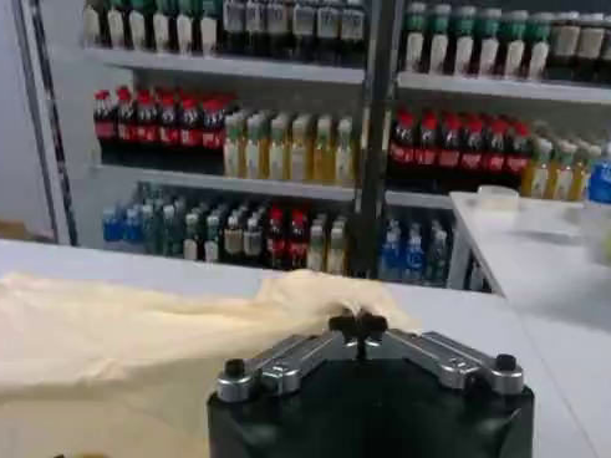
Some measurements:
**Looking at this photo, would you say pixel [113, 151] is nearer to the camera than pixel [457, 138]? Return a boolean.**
false

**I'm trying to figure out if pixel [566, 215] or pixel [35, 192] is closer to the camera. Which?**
pixel [566, 215]

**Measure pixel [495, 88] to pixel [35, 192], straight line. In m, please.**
about 2.22 m

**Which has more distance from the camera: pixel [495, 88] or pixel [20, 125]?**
pixel [20, 125]

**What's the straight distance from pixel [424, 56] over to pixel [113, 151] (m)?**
about 1.06 m

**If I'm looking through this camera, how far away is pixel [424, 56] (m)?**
about 1.23 m

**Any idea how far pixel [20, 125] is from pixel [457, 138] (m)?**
about 2.07 m

